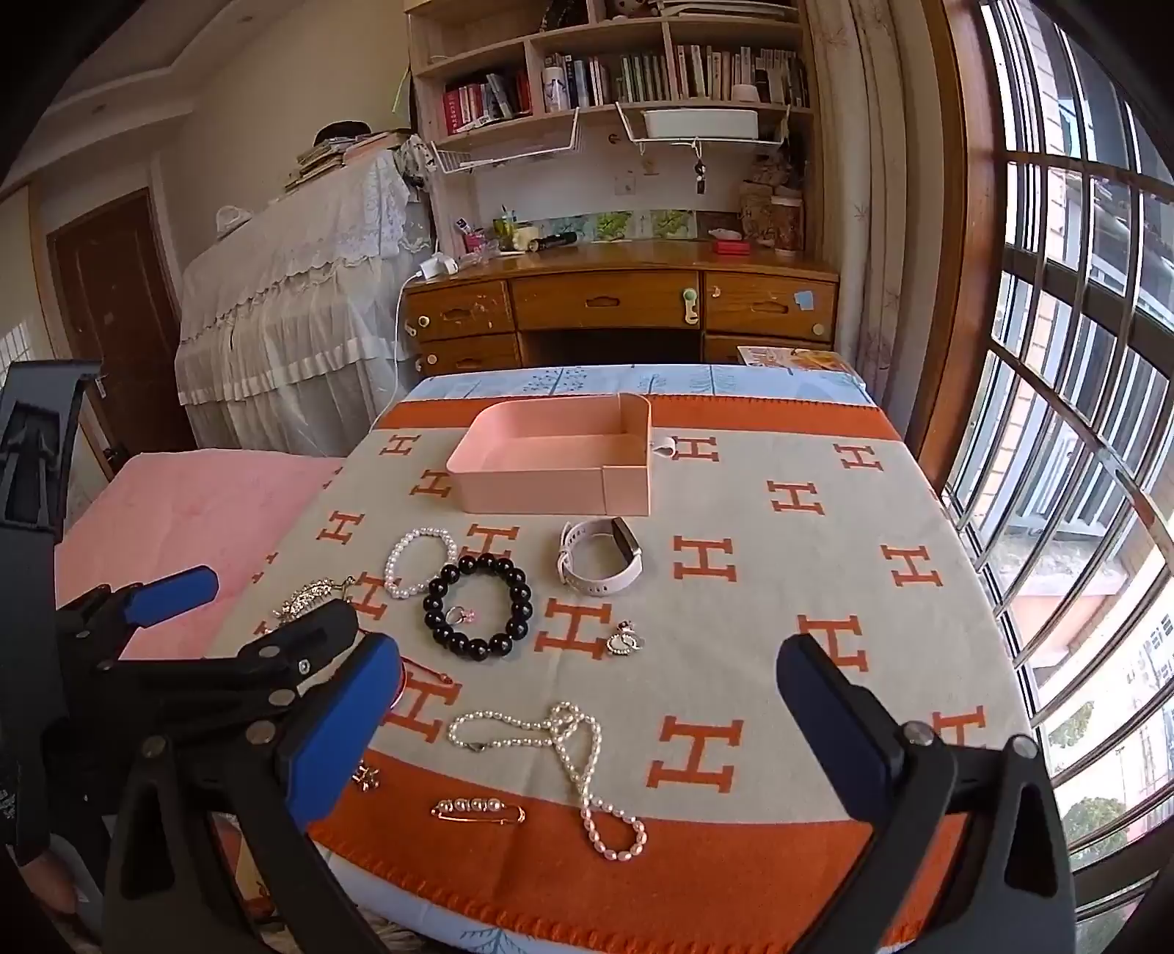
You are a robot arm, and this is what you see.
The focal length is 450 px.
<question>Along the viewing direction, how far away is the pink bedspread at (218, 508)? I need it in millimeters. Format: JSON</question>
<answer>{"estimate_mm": 709}</answer>
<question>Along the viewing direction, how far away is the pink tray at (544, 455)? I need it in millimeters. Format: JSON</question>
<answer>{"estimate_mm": 456}</answer>
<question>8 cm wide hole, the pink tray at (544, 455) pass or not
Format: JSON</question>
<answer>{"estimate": false}</answer>
